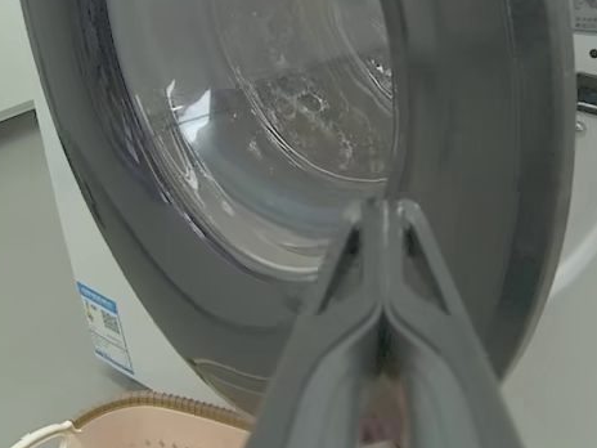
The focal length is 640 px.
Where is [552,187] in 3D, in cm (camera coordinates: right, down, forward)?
(7.7, -1.1, 18.8)

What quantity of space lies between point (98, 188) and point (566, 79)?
16.57 inches

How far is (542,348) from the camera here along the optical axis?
374 millimetres

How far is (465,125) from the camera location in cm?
20.3

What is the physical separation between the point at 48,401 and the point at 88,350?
7.8cm

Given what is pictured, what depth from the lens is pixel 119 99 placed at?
0.491 meters

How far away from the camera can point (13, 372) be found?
778 mm

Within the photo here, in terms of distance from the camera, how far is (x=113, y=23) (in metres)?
0.466

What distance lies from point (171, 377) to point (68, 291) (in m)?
0.297

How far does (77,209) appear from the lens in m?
0.632

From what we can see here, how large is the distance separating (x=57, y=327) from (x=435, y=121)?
72.7 centimetres

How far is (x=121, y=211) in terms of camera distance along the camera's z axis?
1.700ft

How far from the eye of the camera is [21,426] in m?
0.714

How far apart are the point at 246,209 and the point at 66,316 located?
1.507 feet

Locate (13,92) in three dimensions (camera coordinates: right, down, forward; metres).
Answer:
(-0.531, -0.249, 1.220)

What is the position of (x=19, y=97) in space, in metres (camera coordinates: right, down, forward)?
(-0.524, -0.241, 1.233)

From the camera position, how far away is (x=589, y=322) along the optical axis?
346mm
